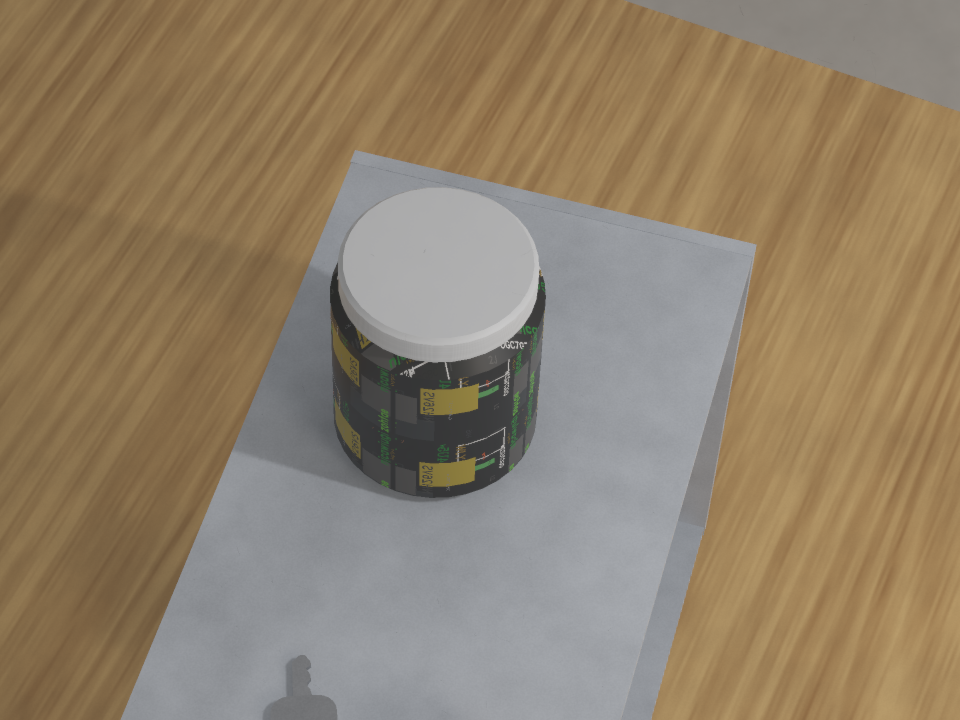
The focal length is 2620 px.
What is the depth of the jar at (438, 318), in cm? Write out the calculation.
Real size ~ 13.1 cm
Endpoints: (438, 187), (438, 497)
Size in the image = 497 - 187 = 310 px
Distance from the camera = focal length * real size / size in the image = 2620 * 13.1 / 310 = 110.7 cm
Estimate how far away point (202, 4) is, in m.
1.578
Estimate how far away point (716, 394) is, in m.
1.265
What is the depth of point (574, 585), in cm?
107.3
